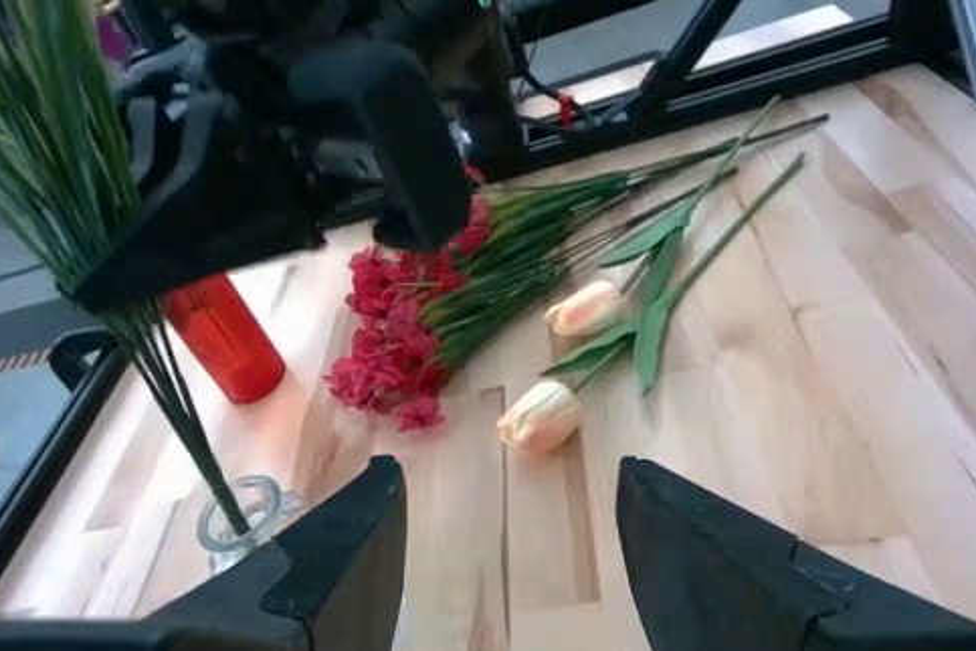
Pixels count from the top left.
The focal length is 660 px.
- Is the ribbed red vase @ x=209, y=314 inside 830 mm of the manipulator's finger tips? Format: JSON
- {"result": true}
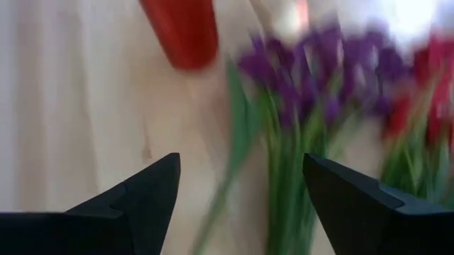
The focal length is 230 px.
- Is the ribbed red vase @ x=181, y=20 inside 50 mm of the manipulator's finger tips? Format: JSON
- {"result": false}
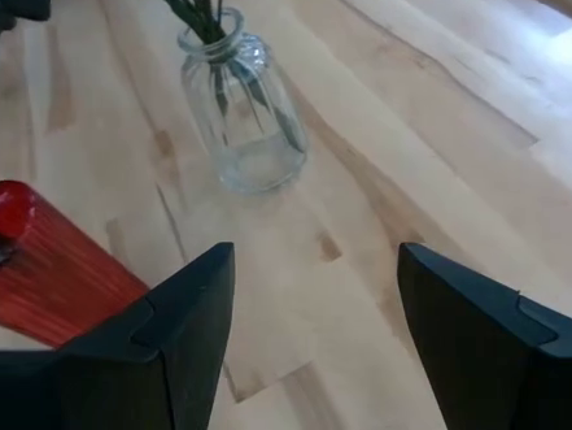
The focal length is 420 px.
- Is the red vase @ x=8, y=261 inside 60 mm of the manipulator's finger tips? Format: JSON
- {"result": false}
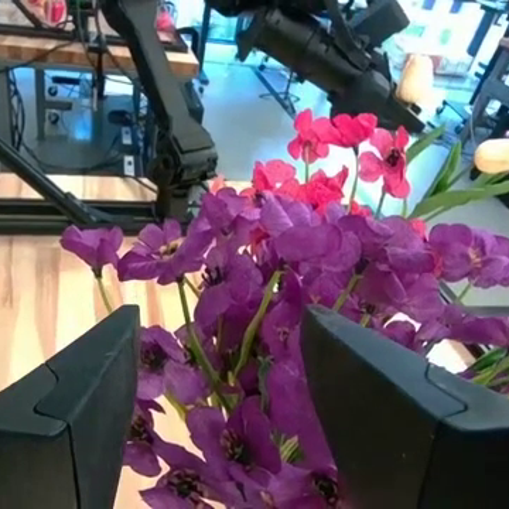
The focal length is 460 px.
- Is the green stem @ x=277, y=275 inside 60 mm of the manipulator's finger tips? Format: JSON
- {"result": true}
